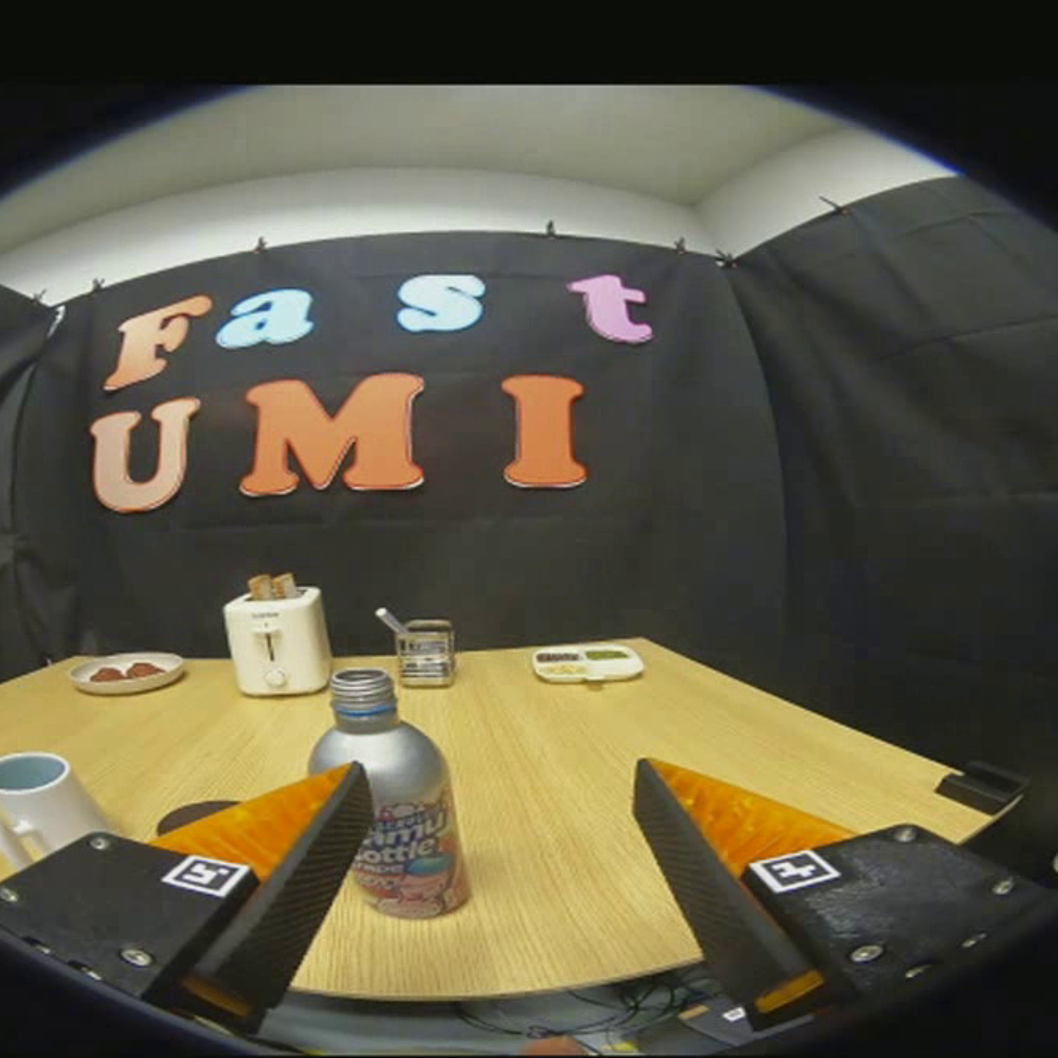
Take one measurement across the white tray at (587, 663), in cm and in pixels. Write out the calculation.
Actual size ≈ 17.2 cm
Opposite edges: (532, 663), (643, 663)
Apparent size = 643 - 532 = 111 px
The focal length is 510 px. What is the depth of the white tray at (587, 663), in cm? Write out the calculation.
Distance from the camera = focal length * actual size / apparent size = 510 * 17.2 / 111 = 79.0 cm
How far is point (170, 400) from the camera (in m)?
0.90
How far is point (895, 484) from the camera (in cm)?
70.0
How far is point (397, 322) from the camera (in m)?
0.92
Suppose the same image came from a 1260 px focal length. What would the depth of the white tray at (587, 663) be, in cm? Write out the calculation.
Distance from the camera = focal length * actual size / apparent size = 1260 * 17.2 / 111 = 195.2 cm
